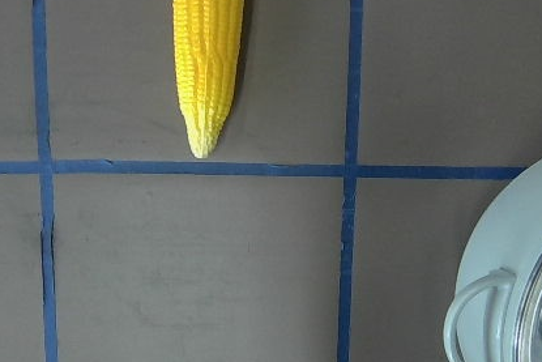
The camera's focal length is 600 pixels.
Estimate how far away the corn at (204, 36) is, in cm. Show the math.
True size: about 4.6 cm
Edges: (174, 36), (239, 38)
Apparent size = sqrt((239 - 174)^2 + (38 - 36)^2) = 65 px
Distance = focal length * true size / apparent size = 600 * 4.6 / 65 = 42.5 cm
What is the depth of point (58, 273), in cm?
48.7
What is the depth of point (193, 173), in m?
0.475
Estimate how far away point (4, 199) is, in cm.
47.9
